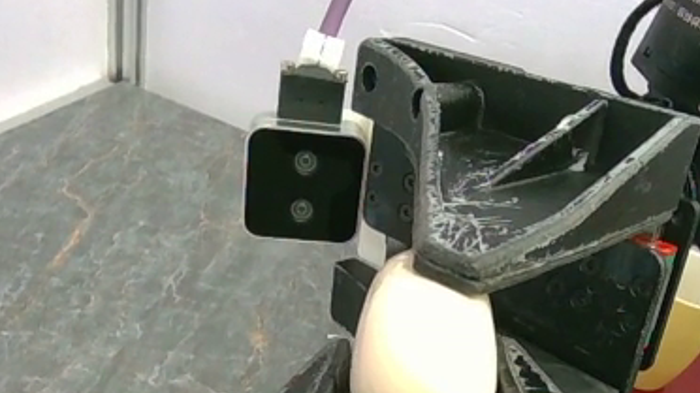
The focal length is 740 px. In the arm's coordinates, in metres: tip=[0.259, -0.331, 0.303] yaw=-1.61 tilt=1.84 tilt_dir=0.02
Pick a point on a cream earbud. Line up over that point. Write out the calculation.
Cream earbud: at (424, 358)
Going straight down, the gripper lands at: (420, 357)
Offset right in the image ≈ -0.004 m
Offset up in the image ≈ -0.028 m
Image right, in the arm's axes = (cos(yaw), sin(yaw)) = (cos(-1.61), sin(-1.61)) = (-0.039, -0.999)
Image up, in the arm's axes = (-sin(yaw), cos(yaw)) = (0.999, -0.039)
Move = offset right × image right + offset up × image up = -0.004 × (-0.039, -0.999) + (-0.028) × (0.999, -0.039) = (-0.028, 0.005) m
New position = tip + move = (0.259, -0.331) + (-0.028, 0.005) = (0.231, -0.326) m
Distance to move = √((-0.028)² + 0.005²) = 0.028 m
Lined up already (within 0.02 m)? 0.028 ≥ 0.02, so no
